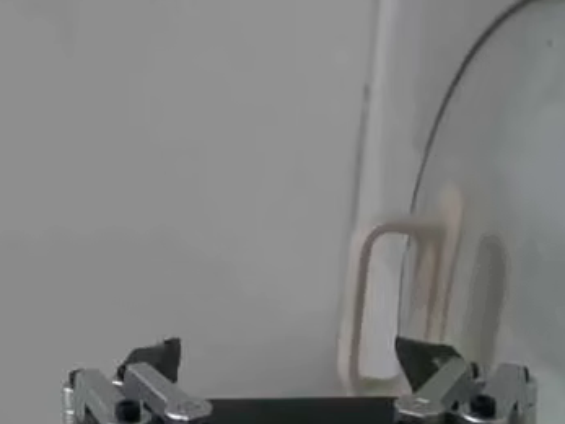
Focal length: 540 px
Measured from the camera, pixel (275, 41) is 62.3 centimeters away.
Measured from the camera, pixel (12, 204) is 63.7 centimeters away.
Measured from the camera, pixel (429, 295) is 34.8 centimeters away.
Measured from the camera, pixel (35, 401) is 67.6 centimeters away.
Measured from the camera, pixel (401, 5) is 51.0 centimeters away.
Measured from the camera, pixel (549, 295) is 21.8 centimeters away.
